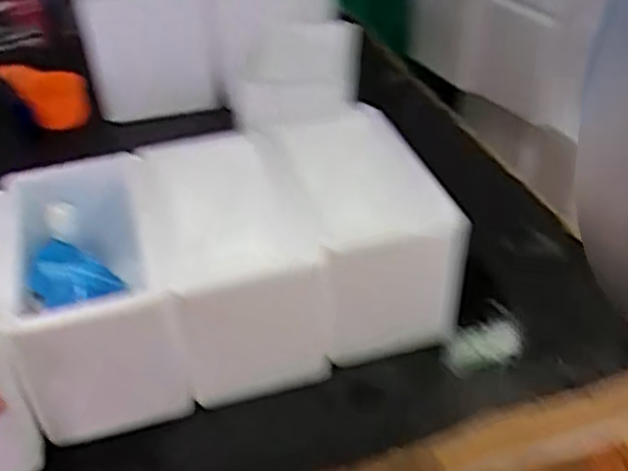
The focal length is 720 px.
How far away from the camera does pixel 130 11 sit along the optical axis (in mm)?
1176

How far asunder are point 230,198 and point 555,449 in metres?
0.365

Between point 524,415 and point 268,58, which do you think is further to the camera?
point 268,58

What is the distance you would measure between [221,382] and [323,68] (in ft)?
1.497

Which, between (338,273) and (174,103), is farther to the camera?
(174,103)

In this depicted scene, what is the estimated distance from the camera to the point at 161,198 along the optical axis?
692mm

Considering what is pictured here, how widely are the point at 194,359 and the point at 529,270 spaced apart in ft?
1.215

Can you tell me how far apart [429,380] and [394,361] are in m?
0.037

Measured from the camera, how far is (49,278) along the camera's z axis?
641mm

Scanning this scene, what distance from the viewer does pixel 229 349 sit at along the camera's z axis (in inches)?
23.08

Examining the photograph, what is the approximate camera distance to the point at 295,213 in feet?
2.055

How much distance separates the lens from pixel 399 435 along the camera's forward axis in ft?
1.959

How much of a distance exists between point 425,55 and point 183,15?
1.060 meters

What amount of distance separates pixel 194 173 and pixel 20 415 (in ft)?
0.903

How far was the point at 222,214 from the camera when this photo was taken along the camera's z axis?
655mm

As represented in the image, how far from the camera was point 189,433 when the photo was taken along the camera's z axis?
1.978 feet

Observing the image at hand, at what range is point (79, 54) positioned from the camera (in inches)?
41.12

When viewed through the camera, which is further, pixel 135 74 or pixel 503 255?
pixel 135 74

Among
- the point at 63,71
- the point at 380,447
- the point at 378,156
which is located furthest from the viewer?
the point at 63,71

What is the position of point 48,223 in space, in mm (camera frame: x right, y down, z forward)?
(-242, -11, 657)

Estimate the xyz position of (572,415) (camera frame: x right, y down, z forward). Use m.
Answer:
(0.223, 0.155, 0.620)

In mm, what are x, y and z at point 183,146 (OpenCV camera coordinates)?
(-135, -92, 748)

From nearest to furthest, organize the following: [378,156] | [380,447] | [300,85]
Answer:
[380,447], [378,156], [300,85]
